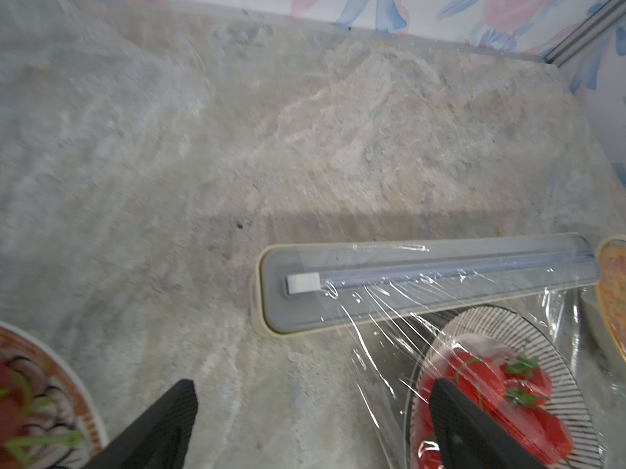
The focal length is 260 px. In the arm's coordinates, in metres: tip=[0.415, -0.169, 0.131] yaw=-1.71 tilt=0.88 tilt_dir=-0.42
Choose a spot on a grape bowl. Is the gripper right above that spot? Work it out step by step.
Grape bowl: pixel (20, 413)
Spot straight below the gripper: (266, 366)
Error right in the picture ≈ -0.121 m
Error up in the picture ≈ -0.015 m
Picture right, in the arm's axes = (cos(yaw), sin(yaw)) = (cos(-1.71), sin(-1.71)) = (-0.139, -0.990)
Picture up, in the arm's axes = (-sin(yaw), cos(yaw)) = (0.990, -0.139)
Move = error right * picture right + error up * picture up = -0.121 * (-0.139, -0.990) + (-0.015) * (0.990, -0.139) = (0.002, 0.122) m
Goal = tip + move = (0.415, -0.169) + (0.002, 0.122) = (0.417, -0.047) m
Distance to move = sqrt(0.002^2 + 0.122^2) = 0.122 m
Lined up (within 0.02 m)? 0.122 >= 0.02, so no
